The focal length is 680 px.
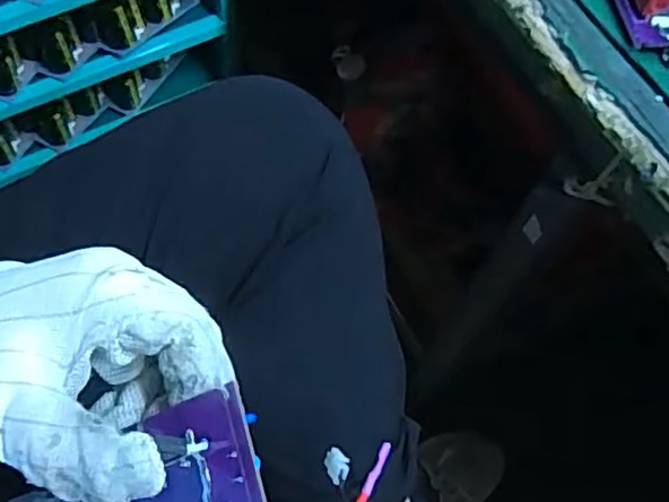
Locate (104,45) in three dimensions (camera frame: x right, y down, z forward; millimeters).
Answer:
(-294, -258, 844)

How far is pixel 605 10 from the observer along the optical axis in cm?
43.1

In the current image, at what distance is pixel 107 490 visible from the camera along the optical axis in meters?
0.18

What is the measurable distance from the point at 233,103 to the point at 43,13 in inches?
16.66

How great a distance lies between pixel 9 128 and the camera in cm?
89.5

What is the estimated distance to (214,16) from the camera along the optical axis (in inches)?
35.65

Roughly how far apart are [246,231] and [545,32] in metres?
0.22

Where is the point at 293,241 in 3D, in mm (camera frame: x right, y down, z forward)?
(-27, -5, 410)

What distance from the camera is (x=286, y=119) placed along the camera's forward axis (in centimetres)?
44.3

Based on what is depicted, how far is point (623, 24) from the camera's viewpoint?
423mm

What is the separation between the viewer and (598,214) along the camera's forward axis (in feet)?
2.70

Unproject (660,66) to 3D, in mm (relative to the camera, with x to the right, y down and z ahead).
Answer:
(181, -104, 415)

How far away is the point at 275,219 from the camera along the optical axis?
414 mm

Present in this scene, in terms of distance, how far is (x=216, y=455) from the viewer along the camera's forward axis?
0.21 m
